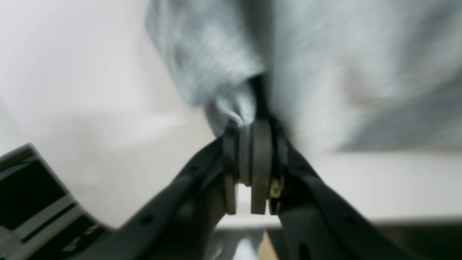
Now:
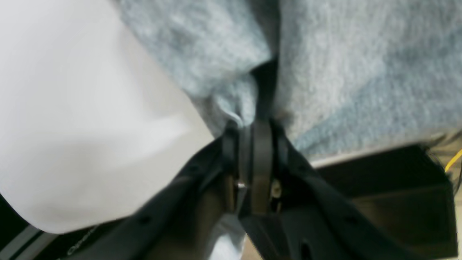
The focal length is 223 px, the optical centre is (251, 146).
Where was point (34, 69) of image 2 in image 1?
[134, 82]
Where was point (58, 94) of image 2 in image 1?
[154, 109]
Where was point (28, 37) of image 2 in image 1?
[138, 52]
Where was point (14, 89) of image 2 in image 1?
[104, 98]
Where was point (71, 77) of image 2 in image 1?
[174, 96]
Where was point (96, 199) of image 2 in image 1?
hidden
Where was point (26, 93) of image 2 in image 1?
[117, 103]
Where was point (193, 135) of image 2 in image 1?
hidden
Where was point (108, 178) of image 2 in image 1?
hidden
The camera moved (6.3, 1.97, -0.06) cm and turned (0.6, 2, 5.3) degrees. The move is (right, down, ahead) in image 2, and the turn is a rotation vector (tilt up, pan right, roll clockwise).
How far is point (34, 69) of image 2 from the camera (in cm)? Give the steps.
In image 1: (134, 82)
Lens distortion: too large to triangulate
Estimated depth ≈ 15.7 cm
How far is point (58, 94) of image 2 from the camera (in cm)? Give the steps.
In image 1: (154, 109)
Lens distortion: small
Without the rotation = (154, 109) rotated by (-0.6, -2, -5.3) degrees = (142, 120)
Disparity in x = 142 − 58 = 84 px
Pixels from centre = 142 − 251 = -109 px
Depth = (focal length × move right − pixels from centre × move ahead) / disparity = (223 × 6.3 − (-109) × (-0.06)) / 84 = (1404.9 − 6.54) / 84 = 1398.36 / 84 = 16.6 cm
